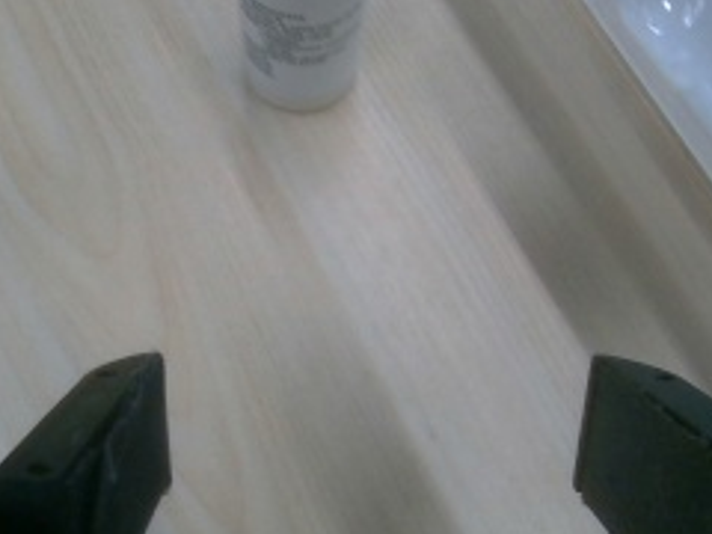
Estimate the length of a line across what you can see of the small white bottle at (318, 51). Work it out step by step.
Real size ≈ 2.7 cm
Endpoints: (247, 51), (357, 51)
Apparent size = 357 - 247 = 110 px
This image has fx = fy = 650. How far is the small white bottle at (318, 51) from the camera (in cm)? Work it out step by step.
Depth = focal length · real size / apparent size = 650 · 2.7 / 110 = 16.0 cm
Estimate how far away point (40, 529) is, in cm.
6.7
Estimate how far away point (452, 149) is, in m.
0.174
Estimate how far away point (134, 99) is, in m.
0.175
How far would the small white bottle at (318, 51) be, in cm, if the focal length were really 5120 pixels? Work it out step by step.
Depth = focal length · real size / apparent size = 5120 · 2.7 / 110 = 125.7 cm
